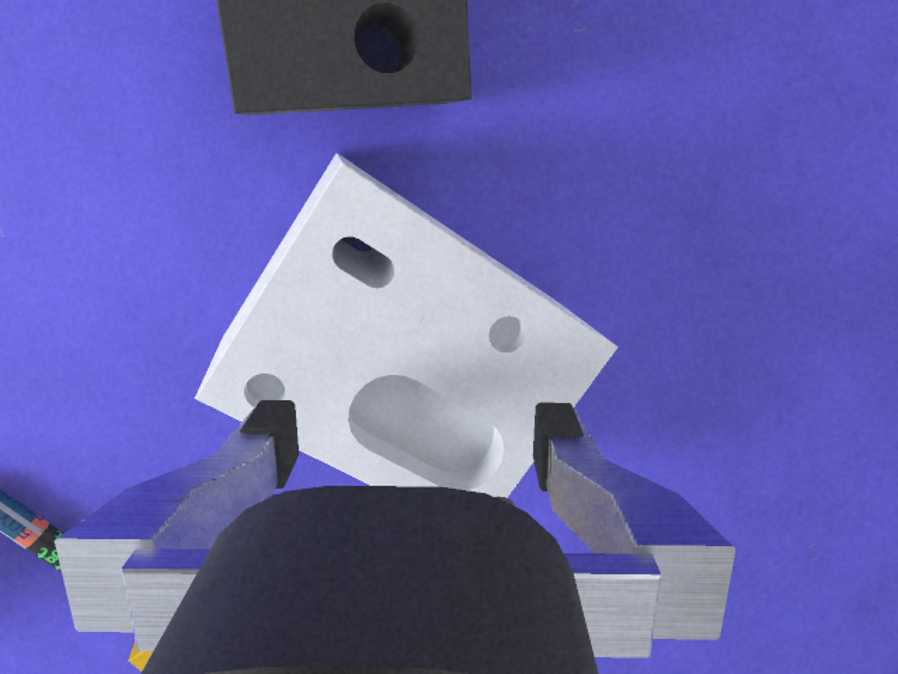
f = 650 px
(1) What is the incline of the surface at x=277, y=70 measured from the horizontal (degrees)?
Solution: approximately 0°
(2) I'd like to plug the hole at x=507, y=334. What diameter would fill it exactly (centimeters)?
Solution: approximately 1 cm
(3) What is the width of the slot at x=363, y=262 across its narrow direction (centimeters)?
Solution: approximately 1 cm
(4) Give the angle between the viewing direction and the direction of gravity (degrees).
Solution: approximately 21°
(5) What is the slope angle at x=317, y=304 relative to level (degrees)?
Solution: approximately 0°
